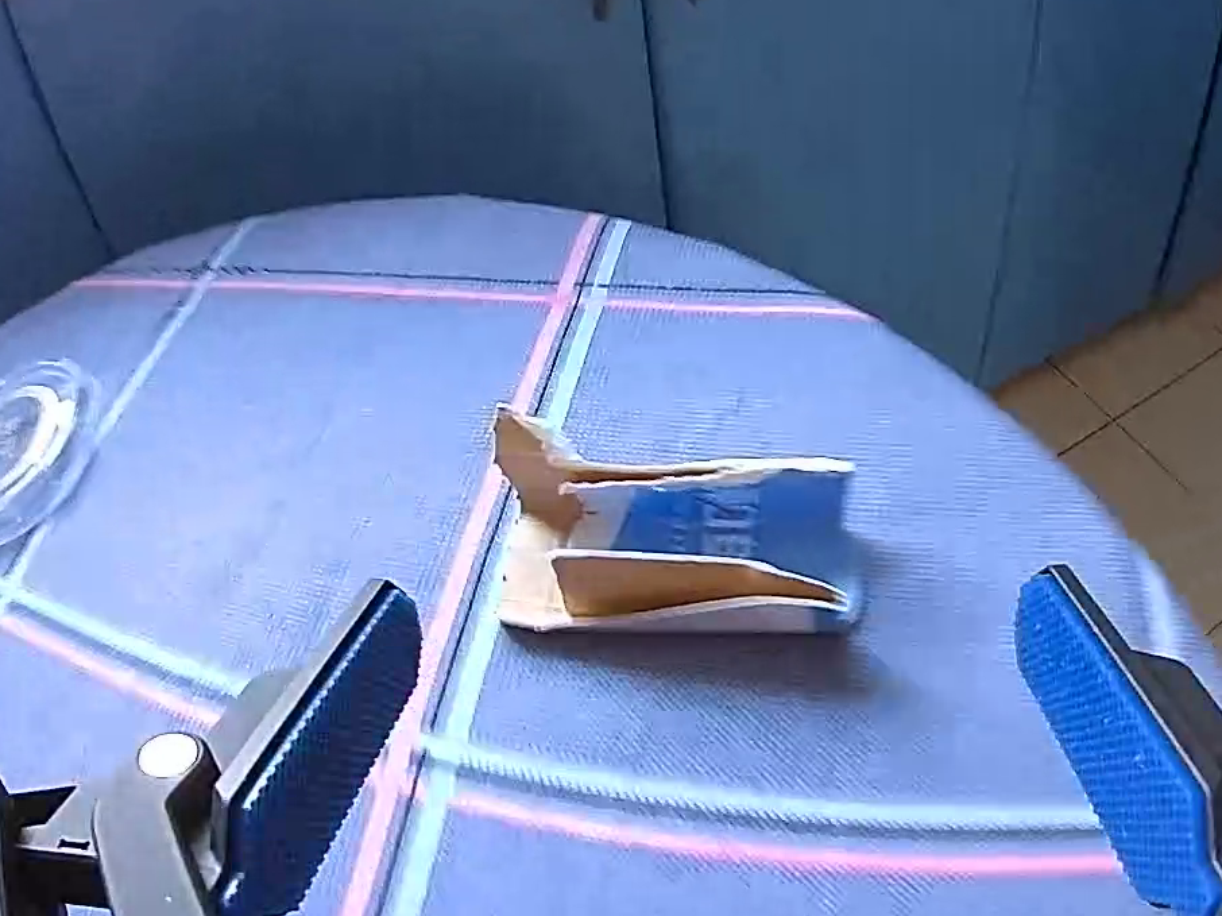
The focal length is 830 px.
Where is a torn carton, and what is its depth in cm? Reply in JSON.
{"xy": [579, 567], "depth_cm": 17.3}
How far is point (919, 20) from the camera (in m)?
0.600
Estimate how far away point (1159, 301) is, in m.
1.105
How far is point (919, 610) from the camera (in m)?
0.182
